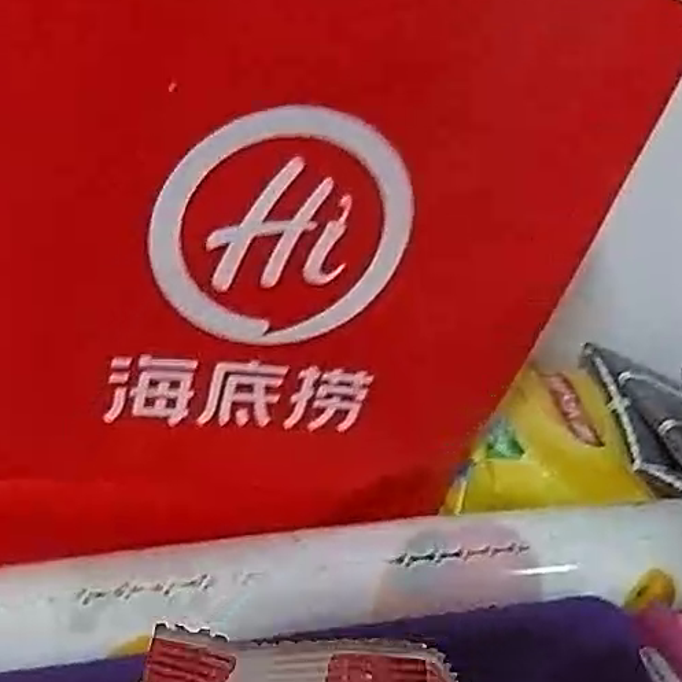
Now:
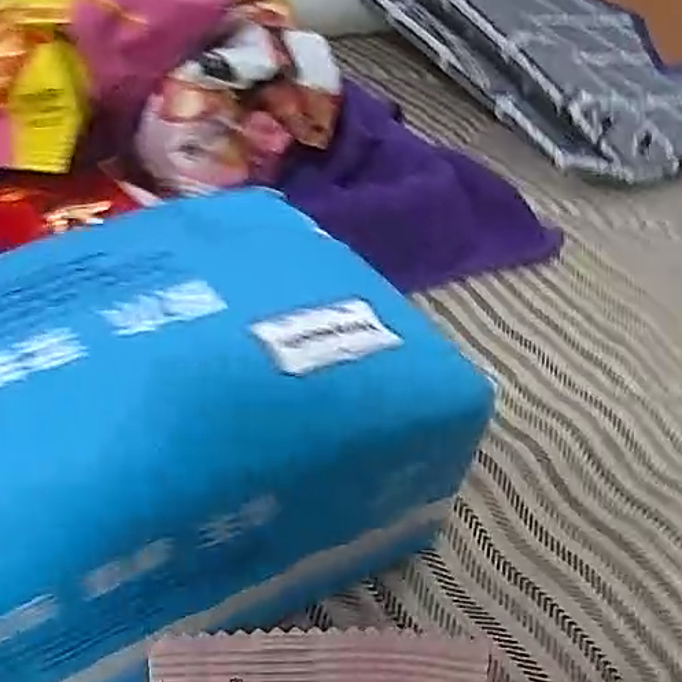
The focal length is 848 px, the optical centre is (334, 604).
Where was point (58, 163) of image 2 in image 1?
out of view
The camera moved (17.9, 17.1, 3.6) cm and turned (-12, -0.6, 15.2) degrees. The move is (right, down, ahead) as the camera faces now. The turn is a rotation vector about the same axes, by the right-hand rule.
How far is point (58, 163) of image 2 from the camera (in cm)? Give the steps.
In image 1: out of view, so can't triangulate
Estimated depth ≈ 19.3 cm
